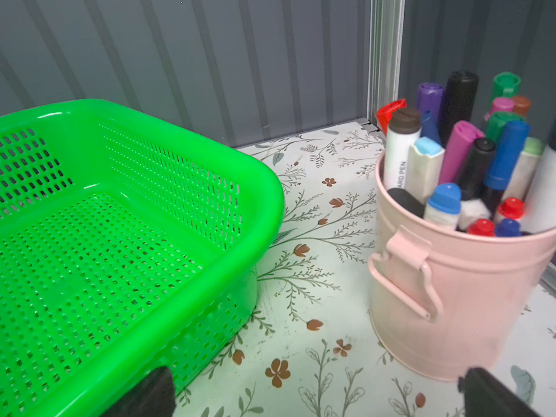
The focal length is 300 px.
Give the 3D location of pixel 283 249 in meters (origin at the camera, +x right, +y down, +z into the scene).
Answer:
(0.007, 0.036, 0.278)

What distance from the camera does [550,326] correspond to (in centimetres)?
18.0

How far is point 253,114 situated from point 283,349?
0.35m

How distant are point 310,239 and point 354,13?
1.119 feet

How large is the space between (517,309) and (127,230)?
1.123 feet

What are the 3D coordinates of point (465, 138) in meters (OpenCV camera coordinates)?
(0.089, -0.031, 0.129)

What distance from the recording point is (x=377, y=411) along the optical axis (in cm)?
16.7

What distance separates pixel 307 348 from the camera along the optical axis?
0.666 ft

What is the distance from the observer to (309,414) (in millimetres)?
174

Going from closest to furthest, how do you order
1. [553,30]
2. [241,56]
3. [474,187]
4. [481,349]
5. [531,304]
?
[474,187], [481,349], [531,304], [553,30], [241,56]

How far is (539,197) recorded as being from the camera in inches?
4.48

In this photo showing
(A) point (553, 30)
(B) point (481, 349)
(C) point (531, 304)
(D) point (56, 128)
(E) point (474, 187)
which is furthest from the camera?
(D) point (56, 128)

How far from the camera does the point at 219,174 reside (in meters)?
0.23

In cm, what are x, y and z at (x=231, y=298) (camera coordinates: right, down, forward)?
(-2.6, 4.9, 18.0)

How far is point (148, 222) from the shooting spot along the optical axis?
0.34m

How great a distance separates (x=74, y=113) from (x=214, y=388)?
334mm

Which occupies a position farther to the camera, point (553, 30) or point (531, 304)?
point (553, 30)

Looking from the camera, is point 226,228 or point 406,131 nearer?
point 406,131

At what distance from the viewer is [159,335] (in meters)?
0.12

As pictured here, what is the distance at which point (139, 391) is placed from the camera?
8.7cm

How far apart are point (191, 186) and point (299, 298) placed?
0.426 feet

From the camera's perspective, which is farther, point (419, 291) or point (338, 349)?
point (338, 349)

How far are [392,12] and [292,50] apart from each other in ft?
0.51
